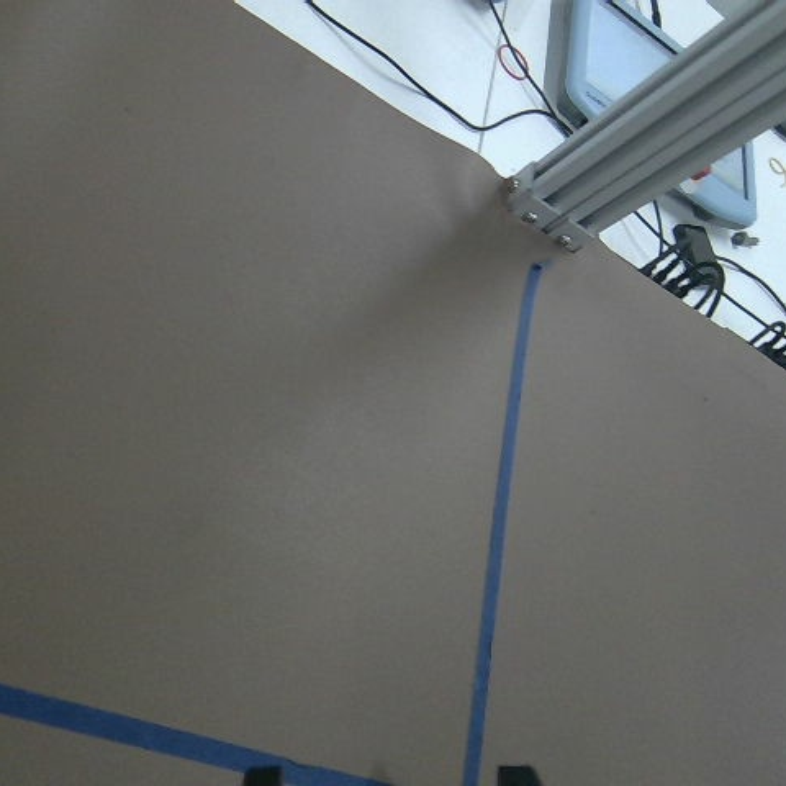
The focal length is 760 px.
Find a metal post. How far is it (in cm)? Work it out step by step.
Position in the image: (665, 115)
Opposite edges: (668, 65), (723, 154)
Span in the image = √((723 − 668)² + (154 − 65)²) = 105 px
Actual span ≈ 6.1 cm
Depth = focal length × actual span / span in the image = 760 × 6.1 / 105 = 44.2 cm
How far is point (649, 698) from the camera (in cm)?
45.2
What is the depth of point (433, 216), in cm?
49.3
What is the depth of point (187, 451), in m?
0.356
